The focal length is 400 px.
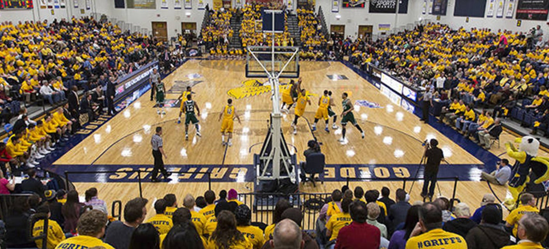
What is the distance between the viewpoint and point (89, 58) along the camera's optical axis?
70.9 ft

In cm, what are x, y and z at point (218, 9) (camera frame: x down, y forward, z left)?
(-1109, 3891, 538)

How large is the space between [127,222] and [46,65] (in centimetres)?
1694

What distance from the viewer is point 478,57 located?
22.7 m

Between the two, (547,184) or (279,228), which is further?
(547,184)

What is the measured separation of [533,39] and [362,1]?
57.6ft

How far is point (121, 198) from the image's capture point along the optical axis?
9.31m

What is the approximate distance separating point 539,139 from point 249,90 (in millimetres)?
12718

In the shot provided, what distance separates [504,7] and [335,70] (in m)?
11.2

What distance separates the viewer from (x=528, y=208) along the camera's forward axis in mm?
5793

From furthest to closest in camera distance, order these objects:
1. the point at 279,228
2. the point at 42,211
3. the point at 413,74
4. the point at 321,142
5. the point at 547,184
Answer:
the point at 413,74 > the point at 321,142 > the point at 547,184 > the point at 42,211 > the point at 279,228

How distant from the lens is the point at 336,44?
35312mm

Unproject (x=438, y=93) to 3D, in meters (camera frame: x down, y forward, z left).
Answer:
(-1.32, 17.30, -7.01)

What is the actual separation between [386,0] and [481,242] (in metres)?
38.8

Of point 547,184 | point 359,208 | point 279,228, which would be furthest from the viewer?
point 547,184

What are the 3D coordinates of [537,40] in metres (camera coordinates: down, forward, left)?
(-4.46, 21.53, -13.99)

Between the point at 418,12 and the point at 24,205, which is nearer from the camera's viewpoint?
the point at 24,205

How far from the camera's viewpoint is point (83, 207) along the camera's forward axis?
5.89 meters

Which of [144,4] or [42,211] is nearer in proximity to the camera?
[42,211]

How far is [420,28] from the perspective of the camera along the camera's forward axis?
117ft

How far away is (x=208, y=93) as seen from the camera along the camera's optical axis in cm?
1998

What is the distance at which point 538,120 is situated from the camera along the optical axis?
13688 millimetres

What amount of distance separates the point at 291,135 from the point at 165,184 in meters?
5.11
